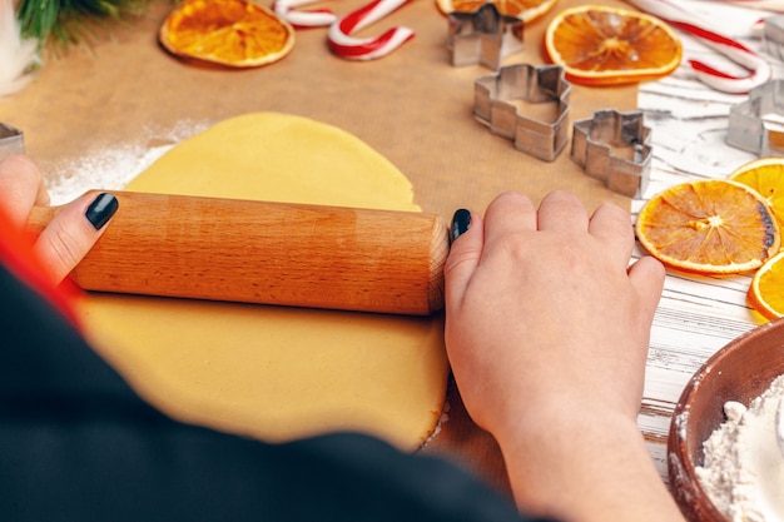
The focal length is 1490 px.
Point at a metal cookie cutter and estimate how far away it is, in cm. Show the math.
Location: (512, 112)
Endpoints: (481, 76), (567, 138)
Size in pixels = sqrt((567 - 481)**2 + (138 - 76)**2) = 106 px
Real size ~ 6.1 cm
Depth = focal length * real size / size in pixels = 1490 * 6.1 / 106 = 85.7 cm
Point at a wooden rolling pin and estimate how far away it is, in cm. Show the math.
Location: (266, 252)
Endpoints: (29, 225), (442, 263)
Size in pixels = sqrt((442 - 29)**2 + (263 - 225)**2) = 415 px
Real size ~ 19.5 cm
Depth = focal length * real size / size in pixels = 1490 * 19.5 / 415 = 70.0 cm
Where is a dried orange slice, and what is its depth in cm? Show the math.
Location: (709, 228)
Endpoints: (636, 223), (779, 233)
Size in pixels = sqrt((779 - 636)**2 + (233 - 223)**2) = 143 px
Real size ~ 7.3 cm
Depth = focal length * real size / size in pixels = 1490 * 7.3 / 143 = 76.1 cm
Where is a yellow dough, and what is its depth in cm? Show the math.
Location: (277, 341)
Endpoints: (212, 128), (324, 431)
Size in pixels = sqrt((324 - 212)**2 + (431 - 128)**2) = 323 px
Real size ~ 15.1 cm
Depth = focal length * real size / size in pixels = 1490 * 15.1 / 323 = 69.7 cm
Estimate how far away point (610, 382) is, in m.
0.601
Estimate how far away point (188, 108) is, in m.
0.884
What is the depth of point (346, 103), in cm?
88.6
